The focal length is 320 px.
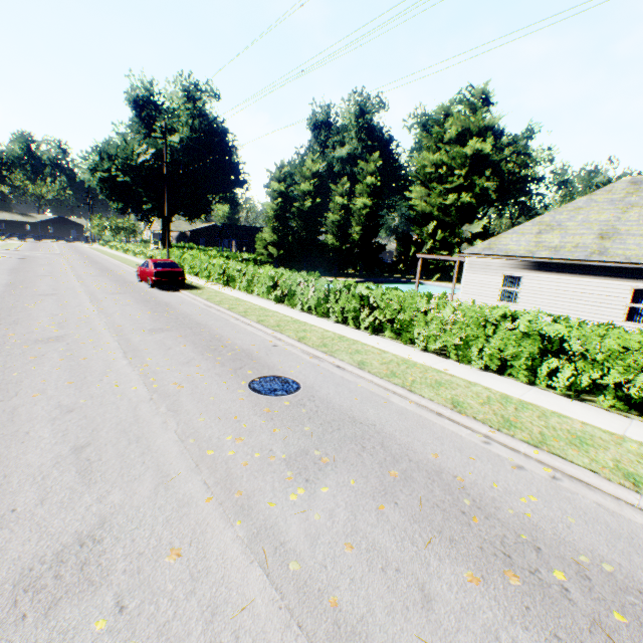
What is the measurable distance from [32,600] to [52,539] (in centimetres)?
61

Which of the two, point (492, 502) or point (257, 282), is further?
point (257, 282)

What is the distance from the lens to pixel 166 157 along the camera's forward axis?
26469 millimetres

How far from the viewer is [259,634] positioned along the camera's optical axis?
250cm

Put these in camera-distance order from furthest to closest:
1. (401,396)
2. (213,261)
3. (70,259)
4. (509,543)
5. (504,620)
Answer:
(70,259)
(213,261)
(401,396)
(509,543)
(504,620)

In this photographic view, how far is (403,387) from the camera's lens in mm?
7223

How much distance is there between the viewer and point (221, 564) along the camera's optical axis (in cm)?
302

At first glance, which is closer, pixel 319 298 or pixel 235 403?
pixel 235 403

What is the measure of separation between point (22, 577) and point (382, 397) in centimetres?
569

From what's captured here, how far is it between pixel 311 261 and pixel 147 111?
1198 inches

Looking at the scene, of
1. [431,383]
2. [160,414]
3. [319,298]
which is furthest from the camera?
[319,298]

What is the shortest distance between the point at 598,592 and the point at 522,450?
233 centimetres

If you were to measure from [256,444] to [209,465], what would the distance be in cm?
76

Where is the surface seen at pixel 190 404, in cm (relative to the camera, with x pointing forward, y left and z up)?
(592, 241, -153)

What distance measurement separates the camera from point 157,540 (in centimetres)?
321

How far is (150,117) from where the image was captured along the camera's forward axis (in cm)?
4125

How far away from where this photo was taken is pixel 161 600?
2680 mm

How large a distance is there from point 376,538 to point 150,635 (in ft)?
6.99

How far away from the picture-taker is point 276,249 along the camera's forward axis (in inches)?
1495

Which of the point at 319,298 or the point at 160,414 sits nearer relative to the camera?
the point at 160,414

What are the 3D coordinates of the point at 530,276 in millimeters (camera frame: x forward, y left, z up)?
(15883, -10349, 2209)

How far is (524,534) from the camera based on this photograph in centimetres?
363

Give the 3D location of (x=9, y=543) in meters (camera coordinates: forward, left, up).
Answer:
(3.06, 2.97, -2.11)
